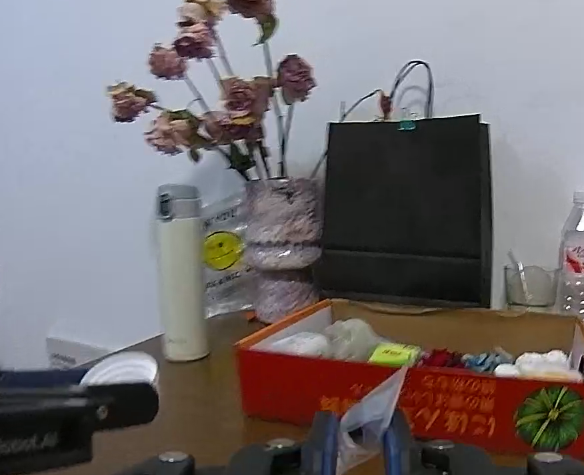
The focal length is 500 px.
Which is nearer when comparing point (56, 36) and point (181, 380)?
point (181, 380)

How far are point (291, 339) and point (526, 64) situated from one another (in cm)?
56.6

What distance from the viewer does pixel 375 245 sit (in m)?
0.728

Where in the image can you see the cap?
(121,369)

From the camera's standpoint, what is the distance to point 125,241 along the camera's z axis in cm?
115.6

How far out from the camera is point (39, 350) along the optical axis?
142.9 centimetres

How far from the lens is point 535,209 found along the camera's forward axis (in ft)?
2.305

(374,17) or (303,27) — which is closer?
(374,17)

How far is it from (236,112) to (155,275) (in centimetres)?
53.5

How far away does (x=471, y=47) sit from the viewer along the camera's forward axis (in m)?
0.729

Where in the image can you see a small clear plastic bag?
(375, 411)

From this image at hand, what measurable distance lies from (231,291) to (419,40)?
0.564 metres

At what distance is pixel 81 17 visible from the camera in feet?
3.944

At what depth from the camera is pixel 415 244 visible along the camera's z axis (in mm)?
693

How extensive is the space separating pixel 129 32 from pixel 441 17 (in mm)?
748

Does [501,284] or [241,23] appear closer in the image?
[501,284]

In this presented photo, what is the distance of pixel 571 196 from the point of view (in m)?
0.672

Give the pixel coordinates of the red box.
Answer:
(425,403)

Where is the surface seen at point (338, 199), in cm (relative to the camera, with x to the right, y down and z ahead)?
(7.0, -5.9, 75.5)

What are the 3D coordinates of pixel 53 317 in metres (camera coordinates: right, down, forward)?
(-0.724, 0.215, 1.361)
